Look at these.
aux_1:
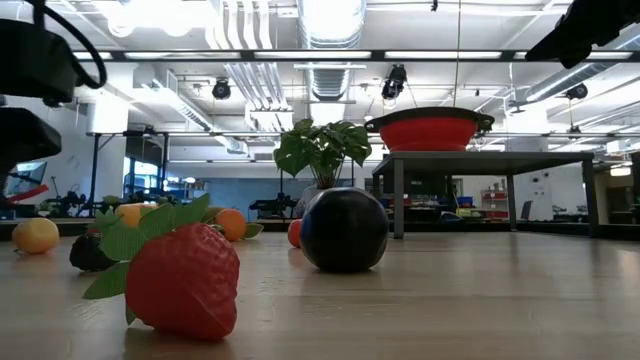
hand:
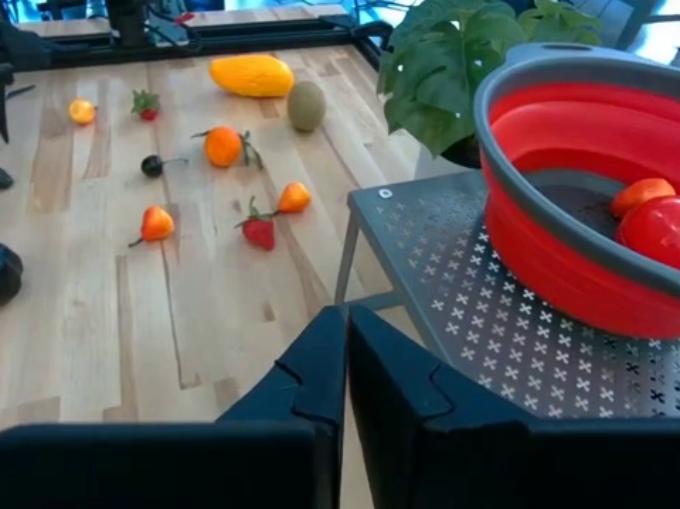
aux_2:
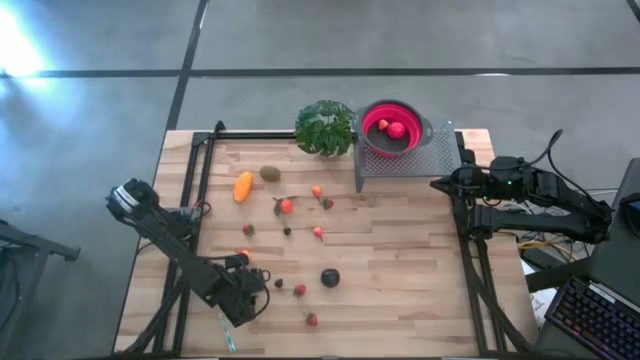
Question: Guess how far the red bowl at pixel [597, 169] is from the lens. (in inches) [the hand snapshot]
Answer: 13.1 inches.

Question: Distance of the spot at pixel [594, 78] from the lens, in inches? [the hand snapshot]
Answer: 12.2 inches.

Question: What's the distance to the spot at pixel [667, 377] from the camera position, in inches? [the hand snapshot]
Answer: 9.6 inches.

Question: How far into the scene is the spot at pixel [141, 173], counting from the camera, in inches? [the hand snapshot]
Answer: 20.3 inches.

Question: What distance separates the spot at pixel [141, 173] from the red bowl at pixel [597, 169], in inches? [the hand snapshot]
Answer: 17.7 inches.

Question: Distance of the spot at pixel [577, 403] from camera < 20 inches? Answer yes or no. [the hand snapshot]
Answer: Yes.

